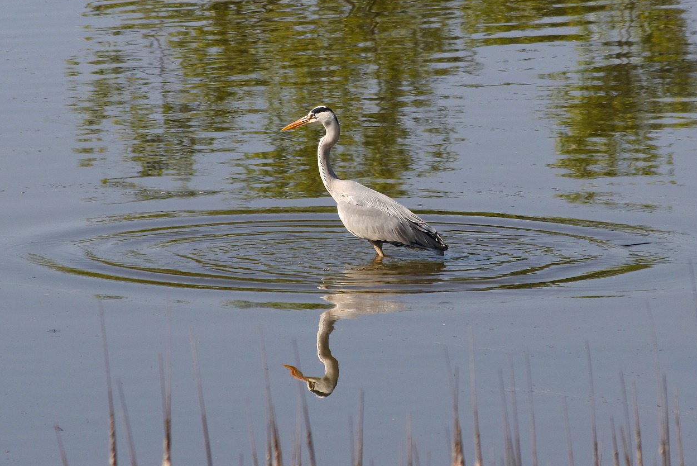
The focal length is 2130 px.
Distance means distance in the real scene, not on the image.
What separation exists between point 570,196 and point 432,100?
9764mm

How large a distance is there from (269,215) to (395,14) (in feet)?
87.5

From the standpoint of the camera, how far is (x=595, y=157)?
28221 mm

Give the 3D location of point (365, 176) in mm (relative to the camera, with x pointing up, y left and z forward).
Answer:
(740, -226, 27813)

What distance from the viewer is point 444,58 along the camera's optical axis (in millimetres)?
41158

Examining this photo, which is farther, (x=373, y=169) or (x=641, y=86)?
(x=641, y=86)

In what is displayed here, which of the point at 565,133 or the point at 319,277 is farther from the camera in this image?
the point at 565,133

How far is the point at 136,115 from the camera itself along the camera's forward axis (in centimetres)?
3390

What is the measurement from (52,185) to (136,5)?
28.0m

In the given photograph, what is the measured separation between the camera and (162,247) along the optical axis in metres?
21.8

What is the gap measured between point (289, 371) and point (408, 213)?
7.66 m

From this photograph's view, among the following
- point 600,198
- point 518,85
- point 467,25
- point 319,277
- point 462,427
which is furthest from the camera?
point 467,25

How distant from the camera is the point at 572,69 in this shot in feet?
127

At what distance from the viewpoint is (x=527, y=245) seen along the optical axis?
21.8 meters

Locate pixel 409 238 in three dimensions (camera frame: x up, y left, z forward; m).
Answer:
(-0.06, -0.64, 22.31)

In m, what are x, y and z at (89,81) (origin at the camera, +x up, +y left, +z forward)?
(2.72, 4.66, 38.31)

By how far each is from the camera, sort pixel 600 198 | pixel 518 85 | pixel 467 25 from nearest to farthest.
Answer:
pixel 600 198
pixel 518 85
pixel 467 25

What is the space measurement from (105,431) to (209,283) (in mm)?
6246

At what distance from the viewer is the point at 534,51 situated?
41472 mm

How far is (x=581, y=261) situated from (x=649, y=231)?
1.92m

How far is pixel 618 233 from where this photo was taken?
2222cm

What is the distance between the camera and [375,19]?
49376mm

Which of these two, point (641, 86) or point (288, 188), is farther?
point (641, 86)
